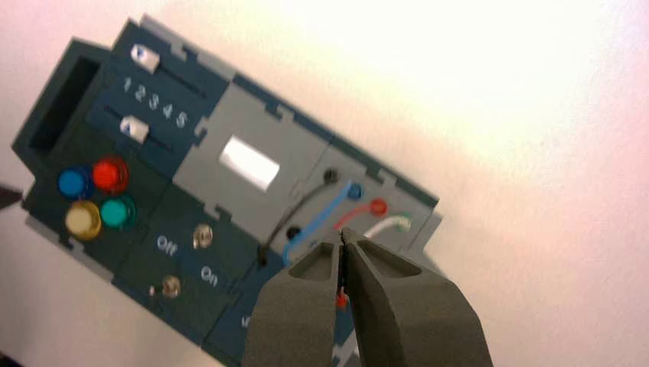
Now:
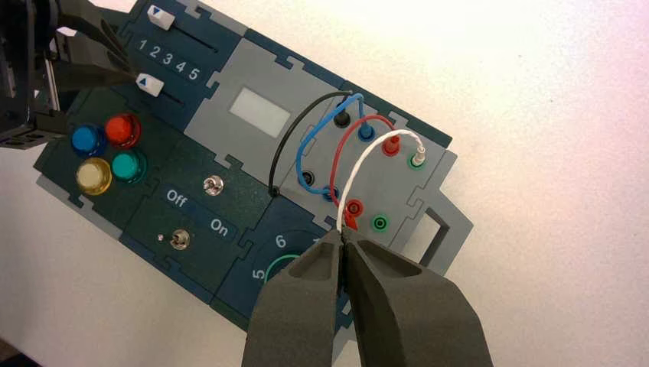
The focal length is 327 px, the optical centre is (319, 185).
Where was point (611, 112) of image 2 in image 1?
[600, 158]
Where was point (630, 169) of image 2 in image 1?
[611, 215]
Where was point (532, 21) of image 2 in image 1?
[531, 58]
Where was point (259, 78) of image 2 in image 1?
[248, 127]
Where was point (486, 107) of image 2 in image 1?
[478, 147]
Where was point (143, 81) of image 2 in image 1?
[127, 126]
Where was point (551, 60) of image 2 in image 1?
[546, 100]
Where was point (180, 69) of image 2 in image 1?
[166, 112]
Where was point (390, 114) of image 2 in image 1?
[379, 173]
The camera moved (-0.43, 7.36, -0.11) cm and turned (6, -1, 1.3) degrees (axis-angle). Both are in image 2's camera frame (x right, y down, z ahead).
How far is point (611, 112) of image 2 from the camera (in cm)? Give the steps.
In image 1: (600, 158)
Lens distortion: small
Without the rotation = (600, 158) rotated by (-6, 1, -1.3) degrees = (609, 186)
Disparity in y = 186 − 112 = 74 px
Pixels from centre = 186 − 185 = 1 px
Depth = (focal length × move down − pixels from centre × move ahead) ÷ disparity = (327 × 7.36 − 1 × (-0.11)) ÷ 74 = (2406.72 − (-0.11)) ÷ 74 = 2406.83 ÷ 74 = 32.5 cm
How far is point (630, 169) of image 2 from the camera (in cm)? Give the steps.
In image 1: (611, 215)
Lens distortion: small
Without the rotation = (611, 215) rotated by (-6, 1, -1.3) degrees = (627, 244)
Disparity in y = 244 − 169 = 75 px
Pixels from centre = 244 − 185 = 59 px
Depth = (focal length × move down − pixels from centre × move ahead) ÷ disparity = (327 × 7.36 − 59 × (-0.11)) ÷ 75 = (2406.72 − (-6.49)) ÷ 75 = 2413.21 ÷ 75 = 32.2 cm
